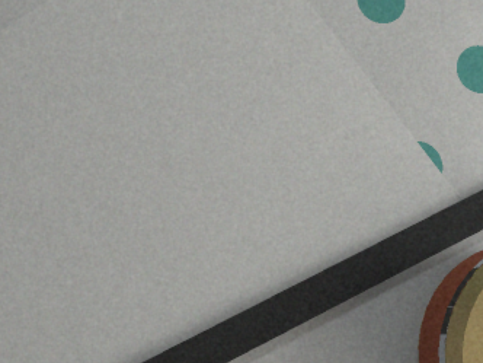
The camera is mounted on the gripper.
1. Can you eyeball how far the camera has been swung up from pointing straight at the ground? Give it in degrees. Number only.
13
